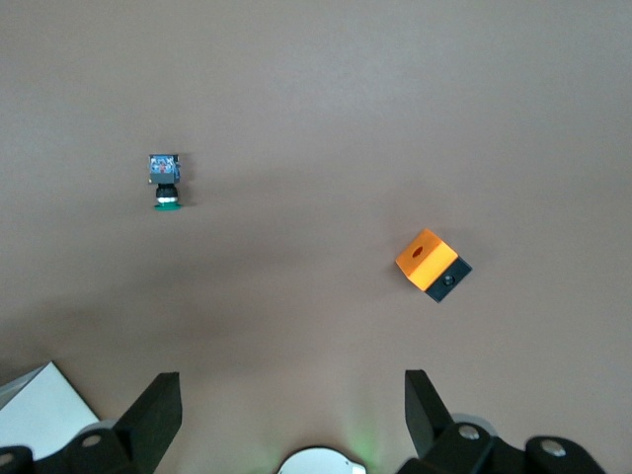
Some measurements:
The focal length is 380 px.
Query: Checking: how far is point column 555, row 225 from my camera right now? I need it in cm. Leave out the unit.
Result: 61.3
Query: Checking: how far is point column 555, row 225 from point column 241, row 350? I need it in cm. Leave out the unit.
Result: 55.6
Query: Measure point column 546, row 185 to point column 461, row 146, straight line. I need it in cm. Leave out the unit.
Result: 15.5
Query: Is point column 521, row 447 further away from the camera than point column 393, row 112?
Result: yep
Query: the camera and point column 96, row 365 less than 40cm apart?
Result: nope
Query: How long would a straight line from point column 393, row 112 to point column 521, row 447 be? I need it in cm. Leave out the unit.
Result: 68.8
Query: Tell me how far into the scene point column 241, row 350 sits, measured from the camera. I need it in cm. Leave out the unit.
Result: 64.6
